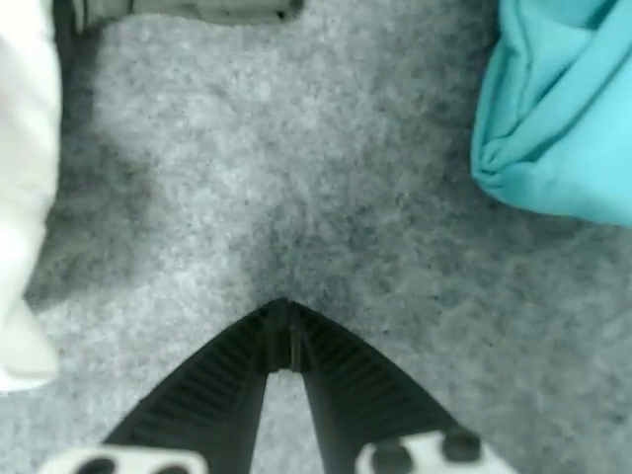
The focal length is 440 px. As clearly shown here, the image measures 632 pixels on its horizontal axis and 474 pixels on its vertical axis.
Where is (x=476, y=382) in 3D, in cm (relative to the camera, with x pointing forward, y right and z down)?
(12.4, 4.5, 4.0)

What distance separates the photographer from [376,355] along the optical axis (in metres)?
0.100

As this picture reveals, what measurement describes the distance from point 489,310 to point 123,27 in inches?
4.50

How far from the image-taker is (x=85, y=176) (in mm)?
109

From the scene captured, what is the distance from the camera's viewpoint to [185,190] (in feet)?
0.363

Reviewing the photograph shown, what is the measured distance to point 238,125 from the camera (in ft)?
0.354

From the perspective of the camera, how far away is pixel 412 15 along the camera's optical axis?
4.11 inches

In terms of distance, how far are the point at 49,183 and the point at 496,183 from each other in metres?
0.099

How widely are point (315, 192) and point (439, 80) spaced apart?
0.040 metres

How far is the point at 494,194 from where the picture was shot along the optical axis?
11.0 cm

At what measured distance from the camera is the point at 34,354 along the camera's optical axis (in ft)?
0.290

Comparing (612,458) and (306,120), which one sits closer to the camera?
(306,120)

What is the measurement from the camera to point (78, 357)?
0.118 metres

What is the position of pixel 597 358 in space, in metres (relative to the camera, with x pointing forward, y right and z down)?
(0.123, 0.078, 0.034)

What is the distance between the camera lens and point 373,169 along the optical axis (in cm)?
11.1

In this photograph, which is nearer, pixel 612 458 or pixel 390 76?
pixel 390 76

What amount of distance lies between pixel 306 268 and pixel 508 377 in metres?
0.064

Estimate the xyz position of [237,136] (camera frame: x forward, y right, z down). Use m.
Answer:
(0.109, -0.019, -0.025)

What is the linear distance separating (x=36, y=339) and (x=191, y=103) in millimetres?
61

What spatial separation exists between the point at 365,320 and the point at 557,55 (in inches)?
3.01
